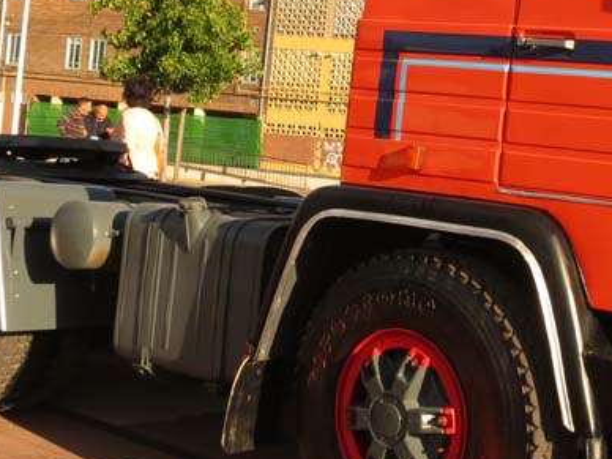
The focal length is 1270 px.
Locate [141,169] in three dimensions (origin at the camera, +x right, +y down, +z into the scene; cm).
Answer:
(-119, -44, 946)

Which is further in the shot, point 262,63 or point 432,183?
point 262,63

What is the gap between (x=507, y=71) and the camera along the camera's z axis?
4285mm

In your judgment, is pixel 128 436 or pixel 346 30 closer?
pixel 128 436

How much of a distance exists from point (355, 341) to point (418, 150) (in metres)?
0.71

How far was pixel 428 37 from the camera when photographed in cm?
450

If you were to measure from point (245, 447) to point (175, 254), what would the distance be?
0.93 m

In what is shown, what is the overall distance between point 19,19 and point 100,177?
47024 mm

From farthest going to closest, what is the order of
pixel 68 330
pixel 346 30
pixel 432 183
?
pixel 346 30
pixel 68 330
pixel 432 183

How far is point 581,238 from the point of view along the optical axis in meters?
4.07

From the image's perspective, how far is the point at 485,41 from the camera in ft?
14.3

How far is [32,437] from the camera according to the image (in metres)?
6.15

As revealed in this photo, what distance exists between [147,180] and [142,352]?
252 cm

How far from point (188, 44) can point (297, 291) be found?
30917mm

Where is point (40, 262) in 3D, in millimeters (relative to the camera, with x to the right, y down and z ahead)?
(-1186, 144, 5898)

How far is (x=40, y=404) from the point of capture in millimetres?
6763

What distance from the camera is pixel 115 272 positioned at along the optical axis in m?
5.75

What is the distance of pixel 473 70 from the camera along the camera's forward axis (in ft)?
14.3

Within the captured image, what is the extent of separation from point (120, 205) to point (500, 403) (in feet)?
7.78

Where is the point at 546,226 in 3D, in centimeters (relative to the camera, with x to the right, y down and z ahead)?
(78, -1, 404)

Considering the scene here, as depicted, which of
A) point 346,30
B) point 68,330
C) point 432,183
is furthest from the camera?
point 346,30

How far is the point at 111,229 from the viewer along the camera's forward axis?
5.69 meters

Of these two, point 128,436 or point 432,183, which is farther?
point 128,436
